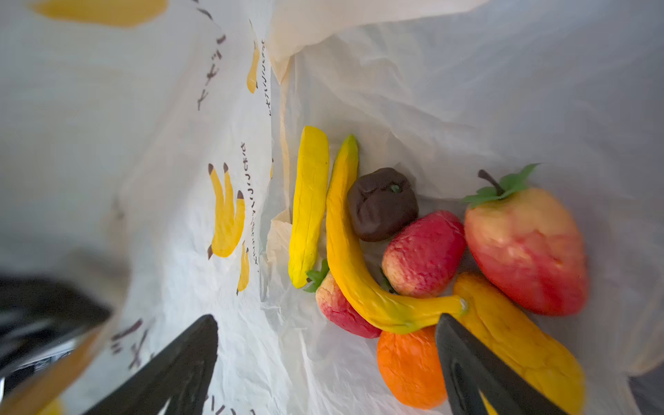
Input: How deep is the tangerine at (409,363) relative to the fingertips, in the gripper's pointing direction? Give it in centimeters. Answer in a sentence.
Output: The remaining forward travel before the fingers are even with the tangerine at (409,363) is 4.3 centimeters.
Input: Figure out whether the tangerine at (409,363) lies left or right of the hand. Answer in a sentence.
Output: To bring the tool in line with the tangerine at (409,363), nudge it right.
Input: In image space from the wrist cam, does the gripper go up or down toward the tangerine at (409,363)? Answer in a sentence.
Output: For the fingers to point right at the tangerine at (409,363), the wrist-cam view says move down.
